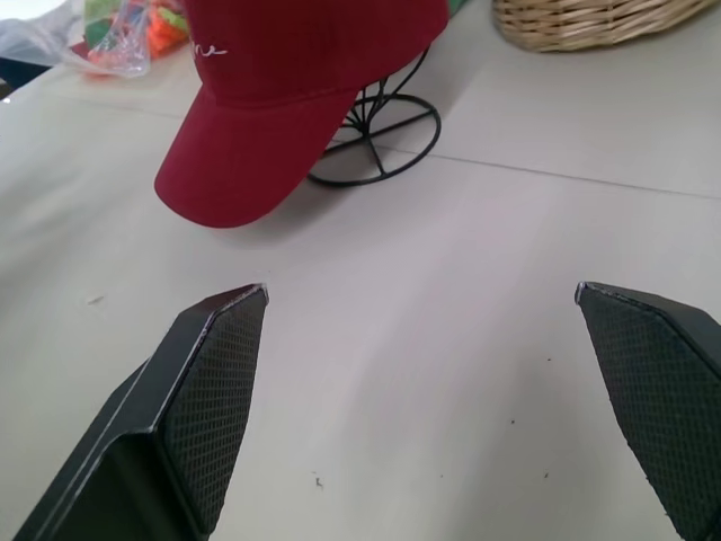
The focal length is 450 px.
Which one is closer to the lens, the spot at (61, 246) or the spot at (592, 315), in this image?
The spot at (592, 315) is closest.
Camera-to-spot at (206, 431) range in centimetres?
The camera is 6.8 cm from the spot at (206, 431).
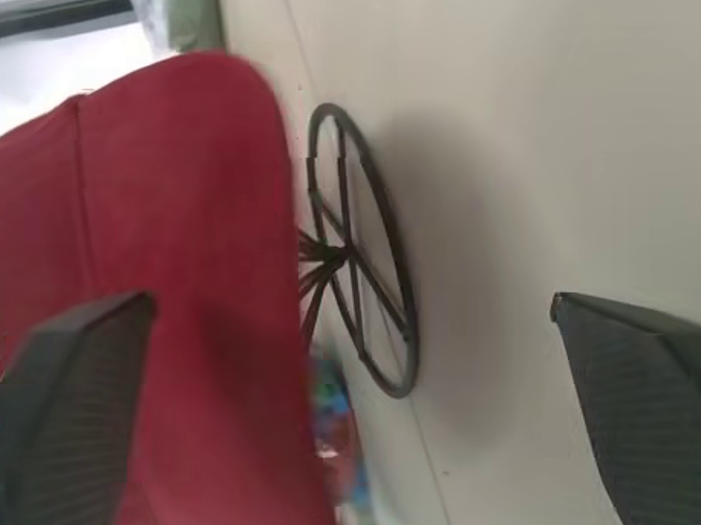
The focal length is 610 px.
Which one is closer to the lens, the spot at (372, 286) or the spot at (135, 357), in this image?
The spot at (135, 357) is closest.
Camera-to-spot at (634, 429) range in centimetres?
The camera is 8.2 cm from the spot at (634, 429).
